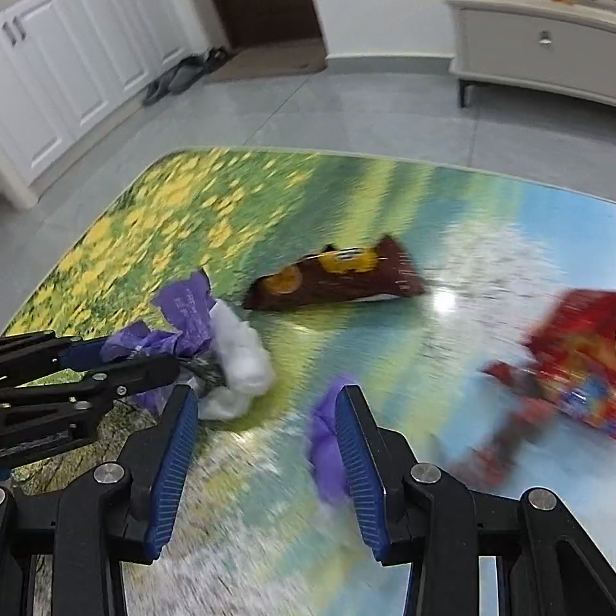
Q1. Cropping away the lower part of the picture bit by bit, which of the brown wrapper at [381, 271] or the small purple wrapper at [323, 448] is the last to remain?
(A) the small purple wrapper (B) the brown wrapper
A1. B

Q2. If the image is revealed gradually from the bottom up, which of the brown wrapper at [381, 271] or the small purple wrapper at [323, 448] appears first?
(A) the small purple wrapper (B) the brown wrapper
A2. A

